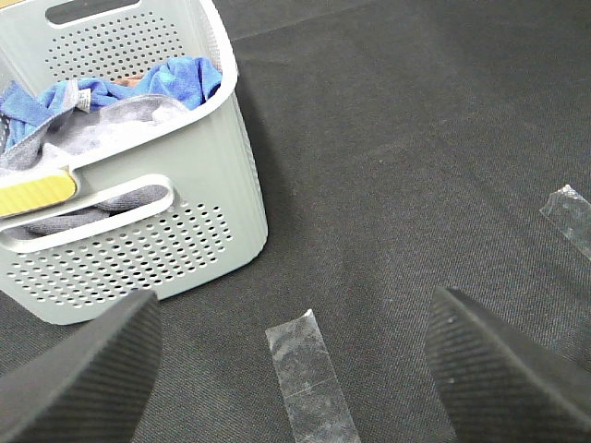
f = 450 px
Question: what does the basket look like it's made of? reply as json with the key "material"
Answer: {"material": "plastic"}

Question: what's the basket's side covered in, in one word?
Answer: holes

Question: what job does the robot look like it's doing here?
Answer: handling laundry in a basket

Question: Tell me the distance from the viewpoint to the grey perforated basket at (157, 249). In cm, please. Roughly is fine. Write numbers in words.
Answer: Thirty-seven centimetres.

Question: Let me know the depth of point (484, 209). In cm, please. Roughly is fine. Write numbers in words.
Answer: Forty-five centimetres.

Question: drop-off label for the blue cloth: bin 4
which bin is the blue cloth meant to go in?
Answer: bin 4

